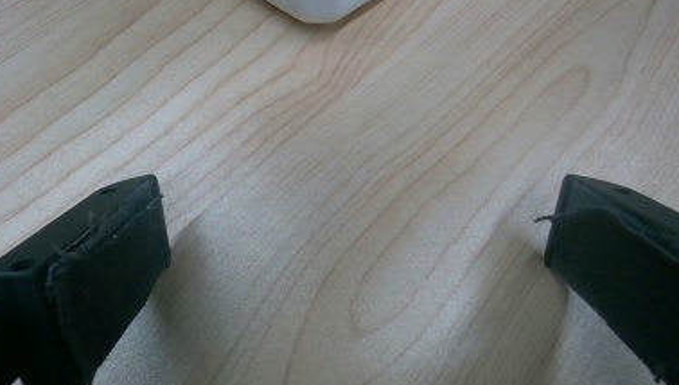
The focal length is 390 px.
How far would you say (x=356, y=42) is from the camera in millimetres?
131

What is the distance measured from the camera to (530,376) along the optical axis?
0.092m

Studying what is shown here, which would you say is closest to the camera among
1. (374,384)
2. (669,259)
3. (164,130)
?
(669,259)

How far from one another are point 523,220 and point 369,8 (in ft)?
0.288

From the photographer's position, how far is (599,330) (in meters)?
0.097

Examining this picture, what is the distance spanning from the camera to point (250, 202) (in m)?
0.108

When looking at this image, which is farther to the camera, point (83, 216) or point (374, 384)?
point (374, 384)

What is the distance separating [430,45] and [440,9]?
0.68 inches

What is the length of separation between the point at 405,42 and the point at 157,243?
0.326 feet

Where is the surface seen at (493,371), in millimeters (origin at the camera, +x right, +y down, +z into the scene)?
(36, 42, 92)

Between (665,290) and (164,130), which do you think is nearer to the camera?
(665,290)

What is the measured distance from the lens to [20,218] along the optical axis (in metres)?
0.104

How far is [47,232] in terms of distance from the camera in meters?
0.061

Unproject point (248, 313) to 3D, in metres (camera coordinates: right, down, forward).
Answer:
(-0.023, 0.030, 0.096)

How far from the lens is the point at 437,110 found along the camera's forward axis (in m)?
0.120

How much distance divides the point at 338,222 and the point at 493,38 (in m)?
0.083

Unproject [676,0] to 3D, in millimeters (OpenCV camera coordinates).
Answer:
(117, -67, 140)

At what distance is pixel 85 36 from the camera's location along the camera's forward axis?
130 mm

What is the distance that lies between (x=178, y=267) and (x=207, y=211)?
1.7 cm

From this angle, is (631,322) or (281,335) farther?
(281,335)

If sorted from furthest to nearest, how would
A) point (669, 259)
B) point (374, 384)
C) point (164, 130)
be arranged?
point (164, 130), point (374, 384), point (669, 259)

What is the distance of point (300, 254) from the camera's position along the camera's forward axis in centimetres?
10.2

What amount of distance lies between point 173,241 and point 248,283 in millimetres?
24
